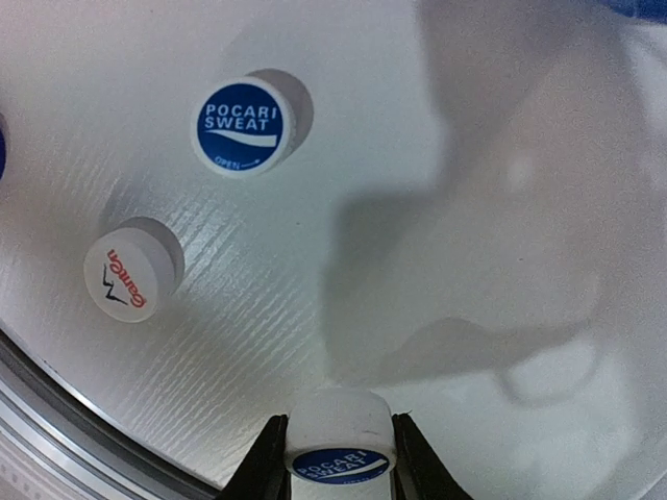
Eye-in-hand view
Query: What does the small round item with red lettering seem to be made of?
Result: It seems to be made of white plastic.
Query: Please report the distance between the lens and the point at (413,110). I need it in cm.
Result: It's about 10.8 cm away.
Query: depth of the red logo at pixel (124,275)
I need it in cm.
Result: Its depth is about 10.3 cm.
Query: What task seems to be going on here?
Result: Picking up bottle caps
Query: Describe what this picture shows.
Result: A dark gripper holds a white and blue Pocari Sweat cap above a pale, shiny surface where another Pocari Sweat cap and a white Ganten cap are lying, with shadows across the right side.
